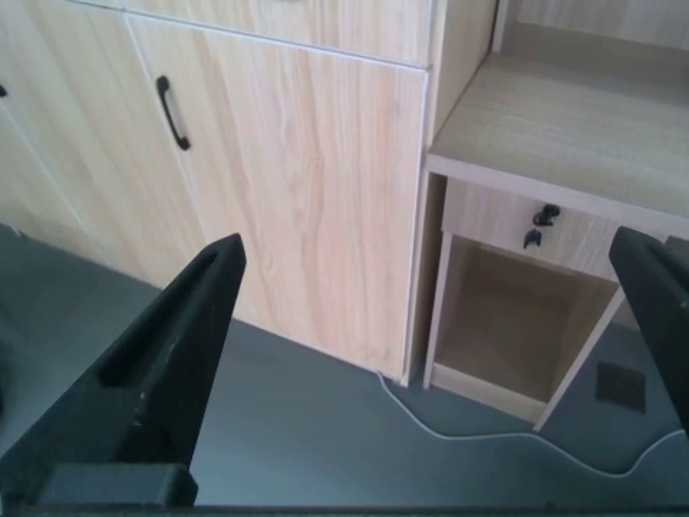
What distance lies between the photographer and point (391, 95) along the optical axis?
522mm

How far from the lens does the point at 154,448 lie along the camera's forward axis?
8.3cm

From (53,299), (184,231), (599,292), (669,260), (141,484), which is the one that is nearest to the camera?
(141,484)

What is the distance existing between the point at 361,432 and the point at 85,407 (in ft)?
2.907

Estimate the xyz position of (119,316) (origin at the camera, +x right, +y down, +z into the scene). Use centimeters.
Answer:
(-48.5, 12.8, 105.4)

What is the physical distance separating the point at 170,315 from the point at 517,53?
73.8 cm

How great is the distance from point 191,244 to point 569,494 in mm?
834

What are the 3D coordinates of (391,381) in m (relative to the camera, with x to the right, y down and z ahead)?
(0.098, 0.257, 0.965)

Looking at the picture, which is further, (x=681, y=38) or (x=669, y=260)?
(x=681, y=38)

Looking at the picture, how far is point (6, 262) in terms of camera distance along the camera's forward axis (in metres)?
1.152

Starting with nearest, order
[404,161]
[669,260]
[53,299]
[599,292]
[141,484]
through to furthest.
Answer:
1. [141,484]
2. [669,260]
3. [404,161]
4. [599,292]
5. [53,299]

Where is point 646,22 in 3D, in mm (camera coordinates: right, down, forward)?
(464, -363, 688)

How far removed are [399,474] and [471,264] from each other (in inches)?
18.31

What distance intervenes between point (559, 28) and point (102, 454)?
87.0 cm

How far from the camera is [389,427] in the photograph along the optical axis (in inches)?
35.77

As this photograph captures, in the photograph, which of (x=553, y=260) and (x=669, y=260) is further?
(x=553, y=260)

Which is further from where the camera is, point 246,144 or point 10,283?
point 10,283

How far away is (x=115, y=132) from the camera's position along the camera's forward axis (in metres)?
0.755

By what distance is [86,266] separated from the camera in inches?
44.71

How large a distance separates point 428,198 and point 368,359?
1.333 feet

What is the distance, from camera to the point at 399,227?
64.8cm

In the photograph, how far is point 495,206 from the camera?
0.572m

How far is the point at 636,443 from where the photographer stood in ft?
2.855
